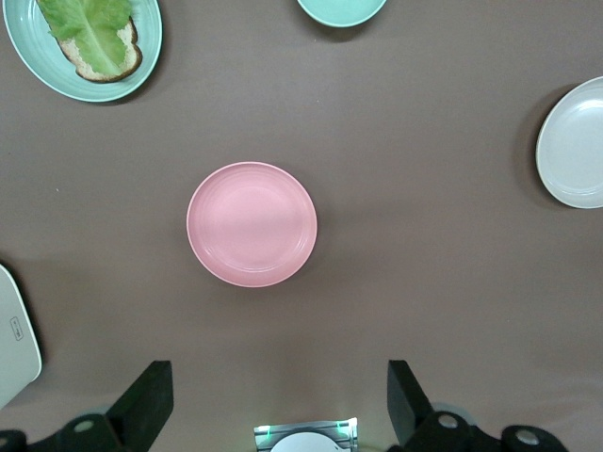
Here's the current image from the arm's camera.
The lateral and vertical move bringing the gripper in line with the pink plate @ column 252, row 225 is 2.9 inches to the left and 1.3 inches up.
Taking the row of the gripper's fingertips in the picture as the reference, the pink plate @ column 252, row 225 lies above it.
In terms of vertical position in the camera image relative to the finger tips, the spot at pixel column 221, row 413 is further down.
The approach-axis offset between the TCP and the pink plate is 16.7 inches.
